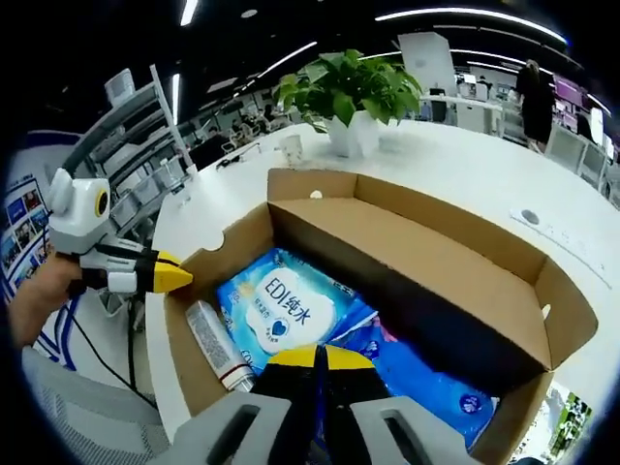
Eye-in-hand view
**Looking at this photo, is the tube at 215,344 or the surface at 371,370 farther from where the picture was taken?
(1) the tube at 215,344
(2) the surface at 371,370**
(1)

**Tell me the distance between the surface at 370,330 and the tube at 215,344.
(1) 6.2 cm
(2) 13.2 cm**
(2)

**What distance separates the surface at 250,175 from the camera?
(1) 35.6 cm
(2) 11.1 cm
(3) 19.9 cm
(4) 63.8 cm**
(4)

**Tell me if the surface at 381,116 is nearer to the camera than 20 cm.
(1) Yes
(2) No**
(2)

